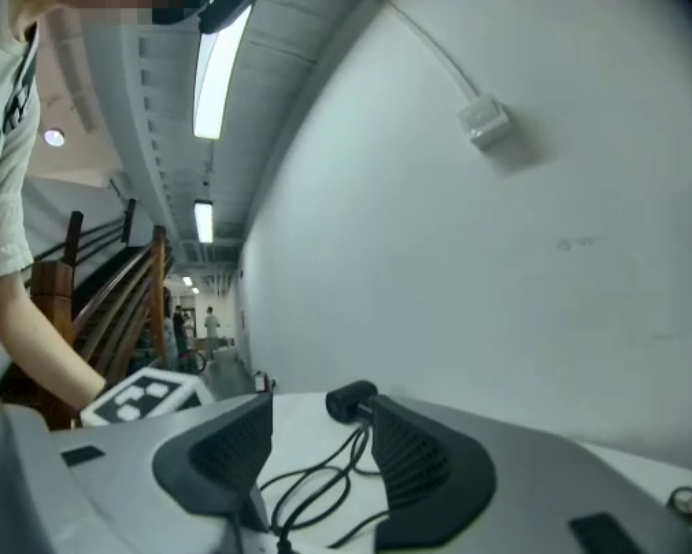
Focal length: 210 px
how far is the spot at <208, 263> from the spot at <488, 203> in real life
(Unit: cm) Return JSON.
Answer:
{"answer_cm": 422}
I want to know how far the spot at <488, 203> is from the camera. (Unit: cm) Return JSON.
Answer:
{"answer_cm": 34}
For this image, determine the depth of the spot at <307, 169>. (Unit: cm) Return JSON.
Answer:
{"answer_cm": 101}
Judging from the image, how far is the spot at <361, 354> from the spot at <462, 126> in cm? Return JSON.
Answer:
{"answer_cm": 64}
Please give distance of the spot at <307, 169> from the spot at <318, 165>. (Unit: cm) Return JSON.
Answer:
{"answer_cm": 13}
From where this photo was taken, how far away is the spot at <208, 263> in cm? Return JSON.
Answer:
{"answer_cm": 344}
